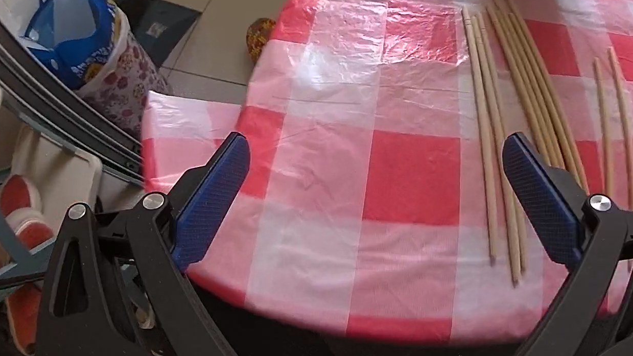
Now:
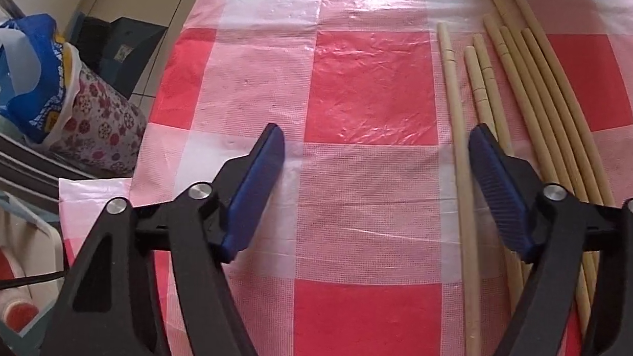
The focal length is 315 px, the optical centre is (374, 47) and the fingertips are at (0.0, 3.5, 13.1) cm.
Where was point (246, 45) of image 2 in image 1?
[343, 2]
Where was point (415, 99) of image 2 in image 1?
[445, 40]
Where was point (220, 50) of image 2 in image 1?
[325, 3]
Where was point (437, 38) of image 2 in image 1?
[460, 12]
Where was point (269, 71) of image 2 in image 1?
[360, 17]
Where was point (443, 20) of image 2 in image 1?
[462, 3]
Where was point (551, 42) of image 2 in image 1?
[527, 24]
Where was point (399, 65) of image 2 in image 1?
[436, 23]
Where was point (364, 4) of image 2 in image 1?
out of view
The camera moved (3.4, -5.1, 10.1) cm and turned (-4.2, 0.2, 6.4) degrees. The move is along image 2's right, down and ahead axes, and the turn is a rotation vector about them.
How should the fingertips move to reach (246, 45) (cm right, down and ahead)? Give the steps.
In image 1: (343, 2)
Lens distortion: too large to triangulate
Depth by eye ≈ 14.9 cm
Right of the camera ≈ -6.4 cm
Down from the camera ≈ -0.1 cm
Offset = (right, down, depth) − fingertips = (-6.4, -0.1, 14.9) − (0.0, 3.5, 13.1) = (-6.4, -3.6, 1.8) cm
Between the fingers? no
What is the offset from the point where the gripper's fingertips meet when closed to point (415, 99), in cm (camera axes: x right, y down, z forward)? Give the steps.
In image 1: (445, 40)
Lens distortion: small
Corrected for the turn = (445, 40) rotated by (4.2, -0.2, -6.4) degrees = (442, 9)
Disparity in y = 9 − 99 = -90 px
Pixels from centre = 9 − 47 = -38 px
Depth = (focal length × move down − pixels from centre × move ahead) ÷ disparity = (315 × (-5.1) − (-38) × 10.1) ÷ (-90) = (-1606.5 − (-383.8)) ÷ (-90) = -1222.7 ÷ (-90) = 13.6 cm
Right of the camera = (x − centre x) × depth ÷ focal length = (415 − 374) × 13.6 ÷ 315 = 1.8 cm
Down from the camera = (y − centre y) × depth ÷ focal length = (99 − 47) × 13.6 ÷ 315 = 2.2 cm
Offset = (right, down, depth) − fingertips = (1.8, 2.2, 13.6) − (0.0, 3.5, 13.1) = (1.8, -1.3, 0.5) cm
Between the fingers? maybe
